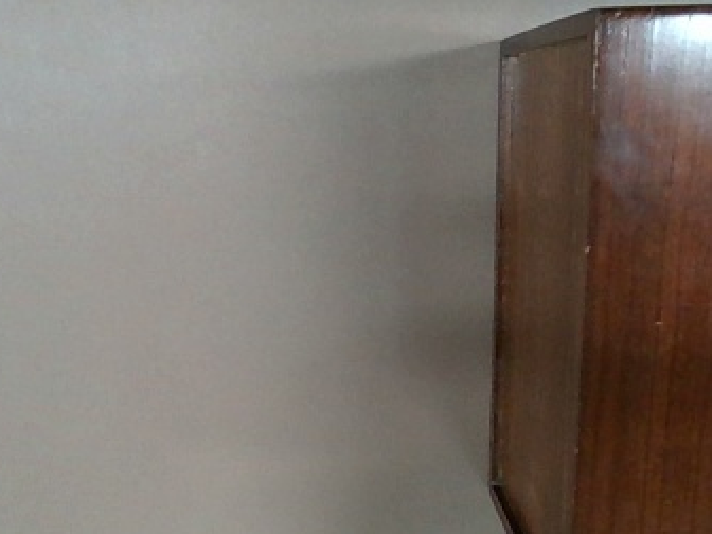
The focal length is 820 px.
Is the spot at pixel <329, 268> more distant from the camera than 50in?
(A) Yes
(B) No
B

Tell me the distance from the viewpoint to the spot at pixel <549, 56>.
(A) 10in
(B) 19in
B

Report the depth value at the spot at pixel <511, 263>.
(A) 59in
(B) 23in
(C) 36in
B

If I'm looking through this camera, how far away is the spot at pixel <191, 420>?
(A) 25in
(B) 38in
A

Of the spot at pixel <645, 159> and the spot at pixel <113, 223>, is the latter farther from the camera?
(A) Yes
(B) No
A

Camera-to-spot at pixel <471, 238> range?
(A) 14in
(B) 25in
B

